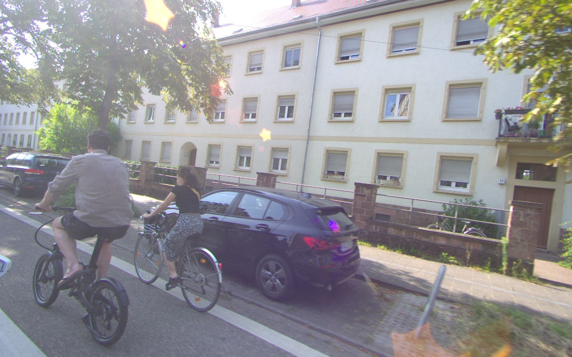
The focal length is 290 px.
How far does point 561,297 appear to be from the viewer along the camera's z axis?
5401mm

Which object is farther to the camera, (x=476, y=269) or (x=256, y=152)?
(x=256, y=152)

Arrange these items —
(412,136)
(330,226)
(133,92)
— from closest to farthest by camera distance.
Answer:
(330,226) < (133,92) < (412,136)

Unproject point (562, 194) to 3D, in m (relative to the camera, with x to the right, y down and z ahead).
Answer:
(9.91, 0.27, 10.58)

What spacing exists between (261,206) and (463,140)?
37.0ft

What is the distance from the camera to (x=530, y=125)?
3.88 meters

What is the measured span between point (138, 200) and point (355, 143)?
43.7 ft

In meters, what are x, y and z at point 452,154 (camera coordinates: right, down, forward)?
(7.03, -1.32, 12.52)

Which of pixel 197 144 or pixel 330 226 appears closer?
pixel 330 226

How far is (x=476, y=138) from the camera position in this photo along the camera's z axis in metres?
12.1

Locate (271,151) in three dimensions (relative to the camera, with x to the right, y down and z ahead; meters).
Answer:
(-0.92, -2.04, 17.66)

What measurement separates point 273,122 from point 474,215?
1123 cm

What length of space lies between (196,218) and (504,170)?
1260 centimetres

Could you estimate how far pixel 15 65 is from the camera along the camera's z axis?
15.9 metres

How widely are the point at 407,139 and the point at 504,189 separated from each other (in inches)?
165

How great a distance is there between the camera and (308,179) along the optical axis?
16.1 metres

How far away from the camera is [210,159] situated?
805 inches

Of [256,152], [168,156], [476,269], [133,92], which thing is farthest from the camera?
[168,156]

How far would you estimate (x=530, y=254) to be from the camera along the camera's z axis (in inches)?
250

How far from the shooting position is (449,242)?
281 inches

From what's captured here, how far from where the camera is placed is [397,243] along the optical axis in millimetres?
7695

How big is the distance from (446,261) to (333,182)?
28.3 ft

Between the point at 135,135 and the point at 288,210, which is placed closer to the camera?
the point at 288,210
